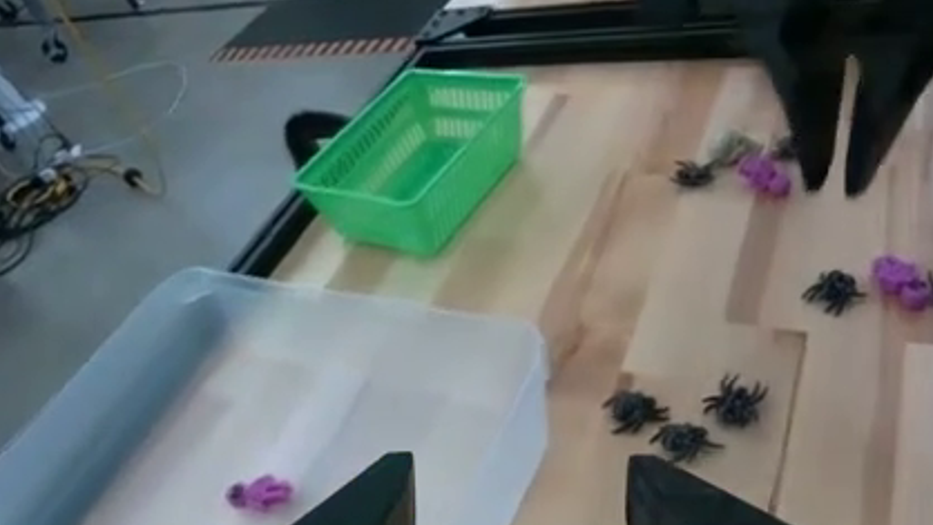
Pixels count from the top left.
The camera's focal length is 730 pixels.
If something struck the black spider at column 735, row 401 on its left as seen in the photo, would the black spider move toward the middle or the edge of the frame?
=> The edge.
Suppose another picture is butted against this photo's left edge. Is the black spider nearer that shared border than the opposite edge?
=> No.
